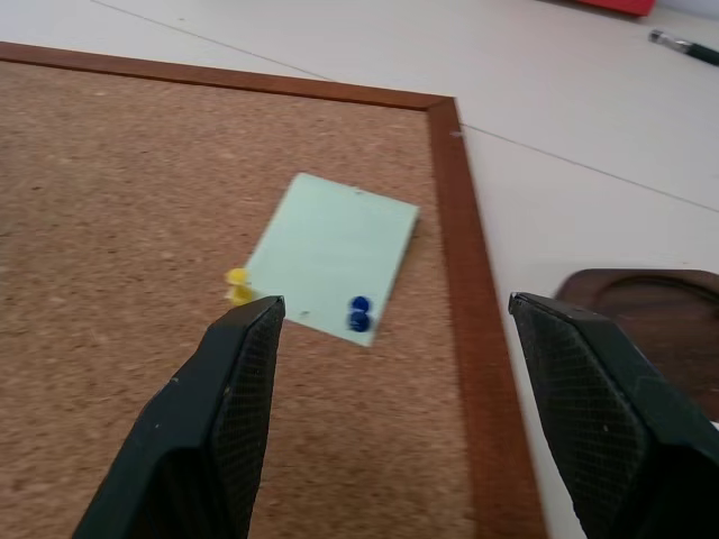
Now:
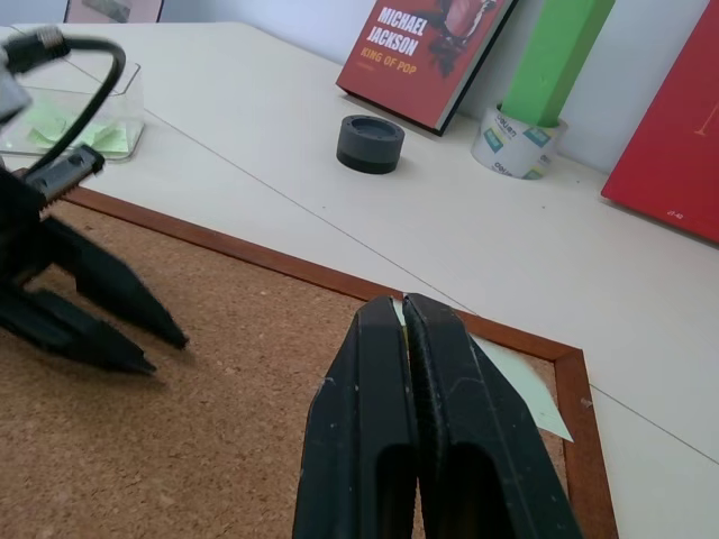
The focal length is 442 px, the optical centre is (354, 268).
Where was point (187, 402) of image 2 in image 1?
[17, 193]
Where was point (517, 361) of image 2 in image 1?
[386, 116]
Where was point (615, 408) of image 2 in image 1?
[488, 140]
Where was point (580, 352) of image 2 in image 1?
[452, 99]
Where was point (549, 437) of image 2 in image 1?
[419, 166]
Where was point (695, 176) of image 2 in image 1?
out of view
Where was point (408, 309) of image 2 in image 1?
on the gripper
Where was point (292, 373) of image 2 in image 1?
[140, 153]
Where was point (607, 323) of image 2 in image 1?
[484, 82]
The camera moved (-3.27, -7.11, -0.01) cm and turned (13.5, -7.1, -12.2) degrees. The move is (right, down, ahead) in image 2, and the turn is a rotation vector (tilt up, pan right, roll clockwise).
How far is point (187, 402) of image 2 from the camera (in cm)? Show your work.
In image 1: (17, 193)
Lens distortion: small
Without the rotation = (17, 193) rotated by (-13.5, 7.1, 12.2) degrees = (114, 242)
Disparity in y = 242 − 402 = -160 px
Pixels from centre = 242 − 268 = -26 px
Depth = (focal length × move down − pixels from centre × move ahead) / disparity = (442 × (-7.11) − (-26) × (-0.01)) / (-160) = (-3142.62 − 0.26) / (-160) = -3142.88 / (-160) = 19.6 cm
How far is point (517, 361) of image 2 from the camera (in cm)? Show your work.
In image 1: (386, 116)
Lens distortion: small
Without the rotation = (386, 116) rotated by (-13.5, 7.1, 12.2) degrees = (459, 239)
Disparity in y = 239 − 361 = -122 px
Pixels from centre = 239 − 268 = -29 px
Depth = (focal length × move down − pixels from centre × move ahead) / disparity = (442 × (-7.11) − (-29) × (-0.01)) / (-122) = (-3142.62 − 0.29) / (-122) = -3142.91 / (-122) = 25.8 cm
